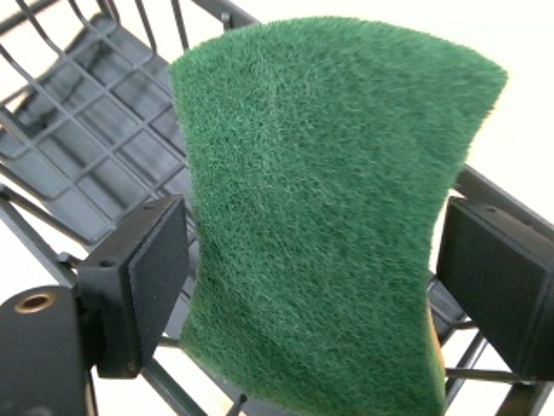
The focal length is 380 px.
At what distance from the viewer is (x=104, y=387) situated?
16.9cm

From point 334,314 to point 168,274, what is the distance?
0.124 feet

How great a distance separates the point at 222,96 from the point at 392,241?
4.6 centimetres

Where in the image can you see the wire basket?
(56, 146)

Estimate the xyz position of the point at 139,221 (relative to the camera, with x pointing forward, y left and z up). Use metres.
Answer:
(0.081, 0.030, -0.003)

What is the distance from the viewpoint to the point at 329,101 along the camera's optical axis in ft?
0.233

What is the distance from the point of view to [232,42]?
0.076m

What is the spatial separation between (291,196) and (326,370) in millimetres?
40

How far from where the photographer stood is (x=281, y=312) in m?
0.084

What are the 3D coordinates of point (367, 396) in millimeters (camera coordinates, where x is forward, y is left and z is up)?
(83, -20, -42)

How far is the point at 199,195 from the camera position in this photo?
8.6cm

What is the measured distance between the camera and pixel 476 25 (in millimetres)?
260

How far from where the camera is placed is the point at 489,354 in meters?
0.179

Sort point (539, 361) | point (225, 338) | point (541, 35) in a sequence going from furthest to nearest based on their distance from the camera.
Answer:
point (541, 35), point (225, 338), point (539, 361)

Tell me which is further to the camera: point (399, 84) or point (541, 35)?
point (541, 35)

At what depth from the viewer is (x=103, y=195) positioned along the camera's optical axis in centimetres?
17.7

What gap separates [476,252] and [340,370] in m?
0.039

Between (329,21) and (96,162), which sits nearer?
(329,21)
